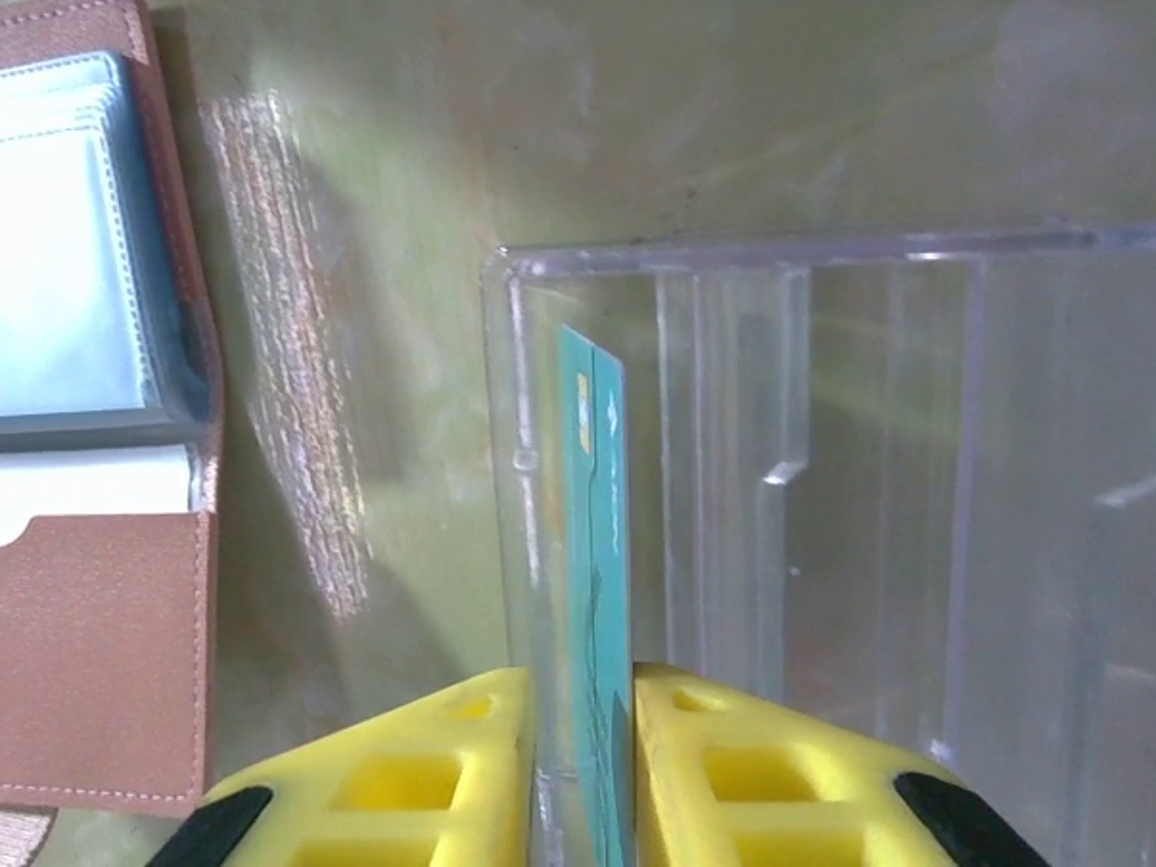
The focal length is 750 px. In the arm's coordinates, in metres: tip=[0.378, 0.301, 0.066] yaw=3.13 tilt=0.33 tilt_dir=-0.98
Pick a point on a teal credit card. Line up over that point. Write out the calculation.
Teal credit card: at (610, 549)
Going straight down, the gripper lands at: (628, 559)
Offset right in the picture ≈ 0.005 m (measured parallel to the ground, though from here the point appears left of the landing spot)
Offset up in the picture ≈ 0.020 m
Picture right, in the arm's axes = (cos(yaw), sin(yaw)) = (cos(3.13), sin(3.13)) = (-1.000, 0.012)
Picture up, in the arm's axes = (-sin(yaw), cos(yaw)) = (-0.012, -1.000)
Move = offset right * picture right + offset up * picture up = 0.005 * (-1.000, 0.012) + 0.020 * (-0.012, -1.000) = (-0.005, -0.020) m
Target = tip + move = (0.378, 0.301) + (-0.005, -0.020) = (0.373, 0.281) m
Length of the move = sqrt((-0.005)^2 + (-0.020)^2) = 0.021 m
Lined up before moving (within 0.02 m)? 0.021 >= 0.02, so no
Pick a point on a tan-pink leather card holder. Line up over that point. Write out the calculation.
Tan-pink leather card holder: at (77, 622)
Going straight down, the gripper lands at: (628, 559)
Offset right in the picture ≈ -0.113 m
Offset up in the picture ≈ -0.015 m
Picture right, in the arm's axes = (cos(yaw), sin(yaw)) = (cos(3.13), sin(3.13)) = (-1.000, 0.012)
Picture up, in the arm's axes = (-sin(yaw), cos(yaw)) = (-0.012, -1.000)
Move = offset right * picture right + offset up * picture up = -0.113 * (-1.000, 0.012) + (-0.015) * (-0.012, -1.000) = (0.113, 0.014) m
Target = tip + move = (0.378, 0.301) + (0.113, 0.014) = (0.491, 0.315) m
Length of the move = sqrt(0.113^2 + 0.014^2) = 0.114 m
Lined up before moving (within 0.02 m)? 0.114 >= 0.02, so no
